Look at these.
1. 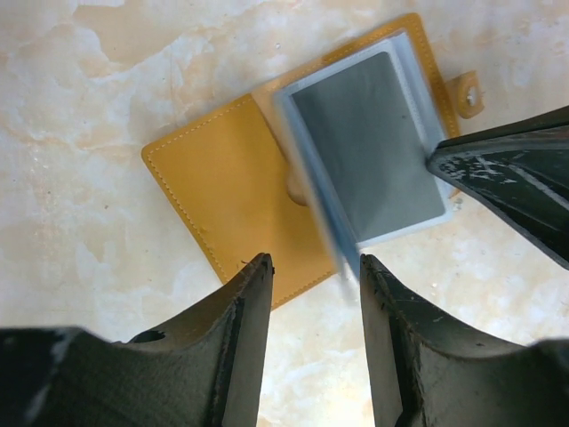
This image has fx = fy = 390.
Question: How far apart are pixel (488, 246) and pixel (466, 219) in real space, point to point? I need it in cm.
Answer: 2.6

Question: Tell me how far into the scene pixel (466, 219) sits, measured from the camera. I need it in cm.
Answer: 23.2

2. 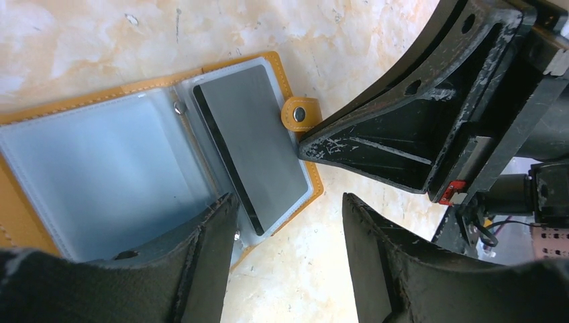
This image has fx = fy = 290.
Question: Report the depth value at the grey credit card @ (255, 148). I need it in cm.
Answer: 16.5

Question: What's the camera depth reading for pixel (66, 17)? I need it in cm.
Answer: 11.7

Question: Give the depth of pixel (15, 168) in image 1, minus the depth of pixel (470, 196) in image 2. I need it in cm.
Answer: 2.7

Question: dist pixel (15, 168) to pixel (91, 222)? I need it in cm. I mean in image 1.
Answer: 3.9

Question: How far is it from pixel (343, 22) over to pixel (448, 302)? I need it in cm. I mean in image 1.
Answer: 18.0

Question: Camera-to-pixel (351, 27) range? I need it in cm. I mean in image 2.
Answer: 25.8

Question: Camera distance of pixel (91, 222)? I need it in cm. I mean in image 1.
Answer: 19.3

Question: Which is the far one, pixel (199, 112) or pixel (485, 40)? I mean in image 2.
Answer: pixel (199, 112)

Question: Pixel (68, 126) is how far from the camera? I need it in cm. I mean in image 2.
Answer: 11.2

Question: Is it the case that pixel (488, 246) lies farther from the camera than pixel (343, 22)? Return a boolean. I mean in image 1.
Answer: true

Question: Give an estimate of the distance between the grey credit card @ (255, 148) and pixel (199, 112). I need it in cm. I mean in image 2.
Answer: 3.7

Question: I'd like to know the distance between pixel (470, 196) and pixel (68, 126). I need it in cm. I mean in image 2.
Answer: 19.1

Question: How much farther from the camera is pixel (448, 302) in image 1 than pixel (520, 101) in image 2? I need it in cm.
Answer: 12.1

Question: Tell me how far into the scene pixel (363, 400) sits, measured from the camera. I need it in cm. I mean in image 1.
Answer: 24.6

